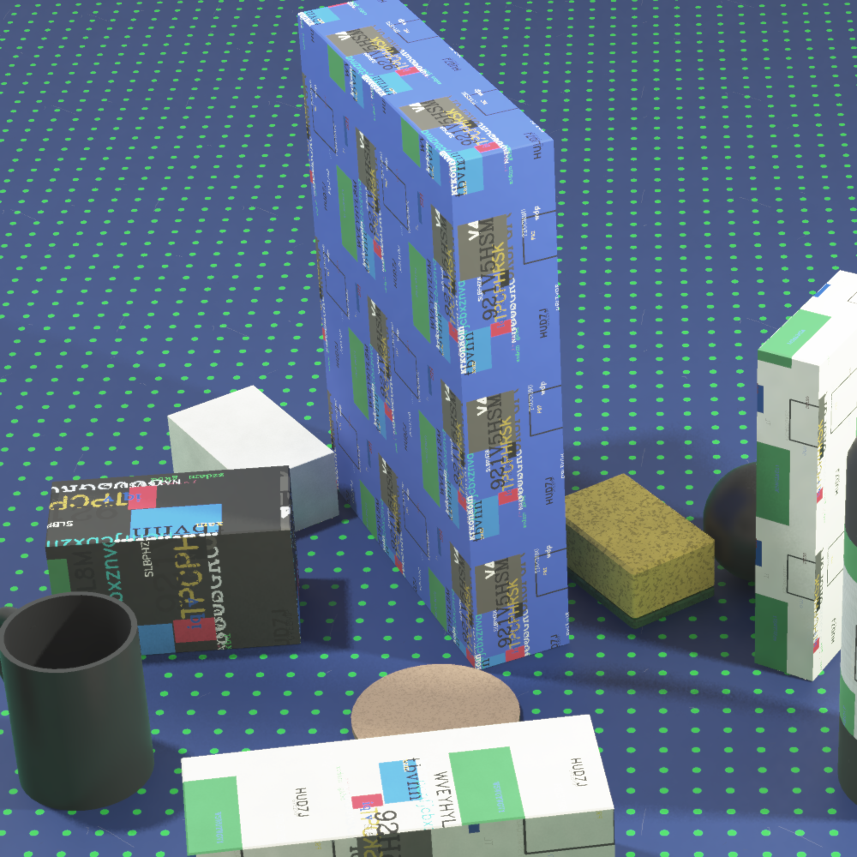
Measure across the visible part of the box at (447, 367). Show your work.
Real span ≈ 34.2 cm
Endpoints: (420, 20), (471, 663)
Apparent span = sqrt((471 - 420)^2 + (663 - 20)^2) = 645 px
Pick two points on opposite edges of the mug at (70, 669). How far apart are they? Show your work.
Real span ≈ 11.0 cm
Endpoints: (61, 593), (88, 809)
Apparent span = sqrt((88 - 61)^2 + (809 - 593)^2) = 218 px
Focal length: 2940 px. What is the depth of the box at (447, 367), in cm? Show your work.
Depth = focal length * real span / apparent span = 2940 * 34.2 / 645 = 155.9 cm
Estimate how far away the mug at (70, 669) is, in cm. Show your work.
Depth = focal length * real span / apparent span = 2940 * 11.0 / 218 = 148.3 cm
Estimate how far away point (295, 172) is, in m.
2.088
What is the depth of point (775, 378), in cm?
146.3
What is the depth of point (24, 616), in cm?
148.8
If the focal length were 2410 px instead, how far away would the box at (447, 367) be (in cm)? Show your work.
Depth = focal length * real span / apparent span = 2410 * 34.2 / 645 = 127.8 cm
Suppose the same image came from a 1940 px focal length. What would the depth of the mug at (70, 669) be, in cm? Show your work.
Depth = focal length * real span / apparent span = 1940 * 11.0 / 218 = 97.9 cm
